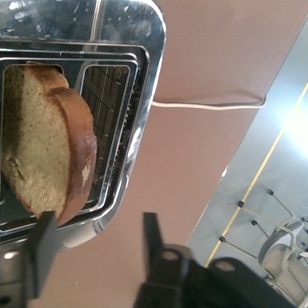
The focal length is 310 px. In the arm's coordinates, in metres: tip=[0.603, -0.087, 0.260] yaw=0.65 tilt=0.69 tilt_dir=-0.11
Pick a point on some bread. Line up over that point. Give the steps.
Bread: pixel (46, 144)
Spot straight below the gripper: (76, 192)
Offset right in the picture ≈ -0.006 m
Offset up in the picture ≈ 0.022 m
Picture right, in the arm's axes = (cos(yaw), sin(yaw)) = (cos(0.65), sin(0.65)) = (0.796, 0.605)
Picture up, in the arm's axes = (-sin(yaw), cos(yaw)) = (-0.605, 0.796)
Move = offset right × picture right + offset up × picture up = -0.006 × (0.796, 0.605) + 0.022 × (-0.605, 0.796) = (-0.018, 0.014) m
Goal = tip + move = (0.603, -0.087) + (-0.018, 0.014) = (0.585, -0.073) m
Distance to move = √((-0.018)² + 0.014²) = 0.023 m
Already lined up (within 0.02 m)? 0.023 ≥ 0.02, so no
